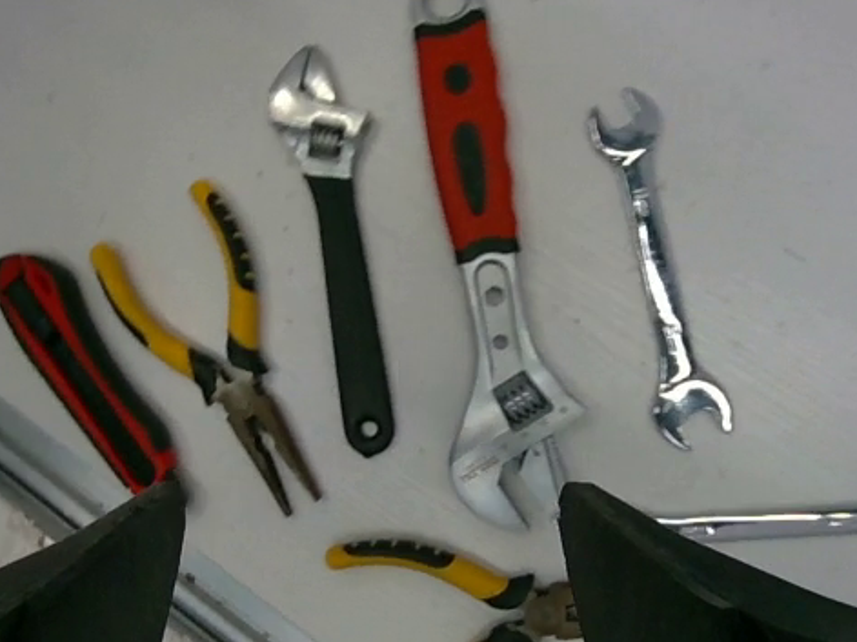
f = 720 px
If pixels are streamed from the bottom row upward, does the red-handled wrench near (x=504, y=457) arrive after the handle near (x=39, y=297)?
No.
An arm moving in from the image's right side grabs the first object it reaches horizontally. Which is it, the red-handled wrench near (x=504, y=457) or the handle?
The red-handled wrench.
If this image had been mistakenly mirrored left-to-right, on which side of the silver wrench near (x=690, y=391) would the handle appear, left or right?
Right.
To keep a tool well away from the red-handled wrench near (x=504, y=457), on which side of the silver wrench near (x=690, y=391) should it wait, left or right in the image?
Right.
